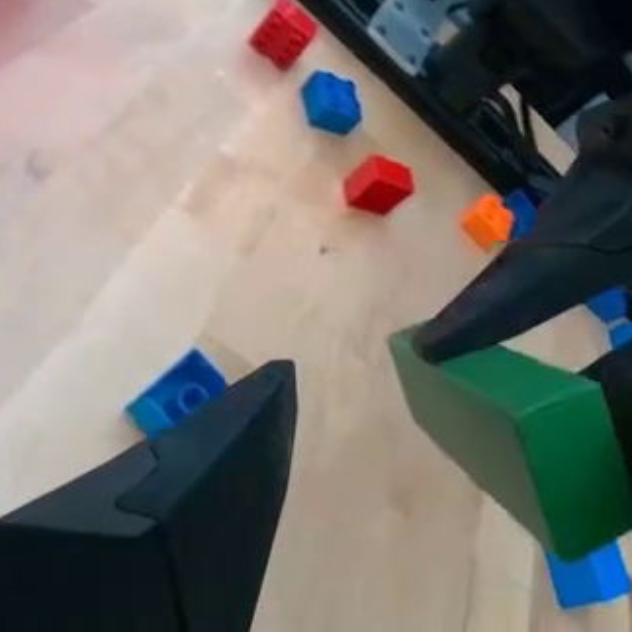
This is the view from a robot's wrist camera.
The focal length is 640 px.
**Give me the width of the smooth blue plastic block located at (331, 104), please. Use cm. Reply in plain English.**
That'd be about 3.9 centimetres.

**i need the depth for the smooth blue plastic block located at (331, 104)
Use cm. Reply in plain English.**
That's 40.7 centimetres.

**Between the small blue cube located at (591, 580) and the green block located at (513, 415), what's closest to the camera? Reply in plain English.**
The green block is nearer.

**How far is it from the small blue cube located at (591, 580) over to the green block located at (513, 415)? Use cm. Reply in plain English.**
~32.0 centimetres

